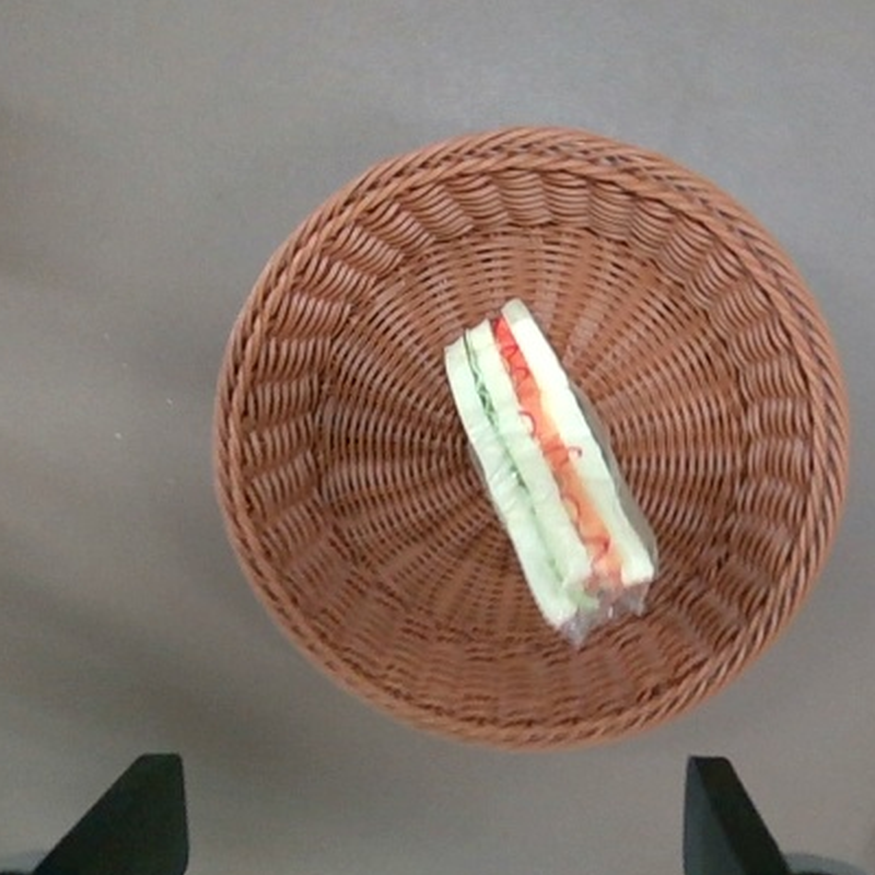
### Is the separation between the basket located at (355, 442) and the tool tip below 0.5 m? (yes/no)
yes

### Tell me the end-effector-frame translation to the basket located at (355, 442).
left by 0.063 m / up by 0.034 m / forward by 0.285 m

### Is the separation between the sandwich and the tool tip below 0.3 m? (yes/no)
yes

